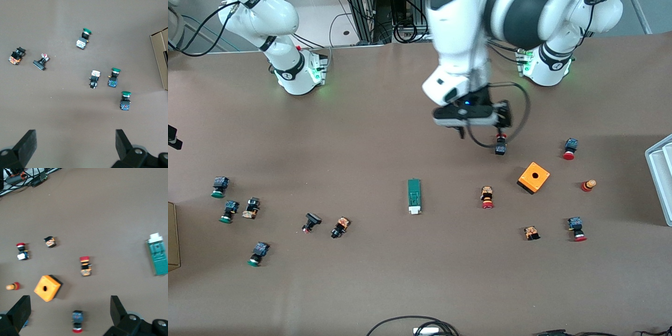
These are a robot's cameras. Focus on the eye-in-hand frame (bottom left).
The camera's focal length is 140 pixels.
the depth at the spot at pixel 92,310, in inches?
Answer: approx. 20.9 inches
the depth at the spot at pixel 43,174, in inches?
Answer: approx. 24.8 inches
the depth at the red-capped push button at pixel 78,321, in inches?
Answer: approx. 20.3 inches
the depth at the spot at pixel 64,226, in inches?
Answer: approx. 23.5 inches
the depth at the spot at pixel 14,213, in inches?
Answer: approx. 27.1 inches
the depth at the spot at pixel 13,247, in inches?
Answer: approx. 26.5 inches
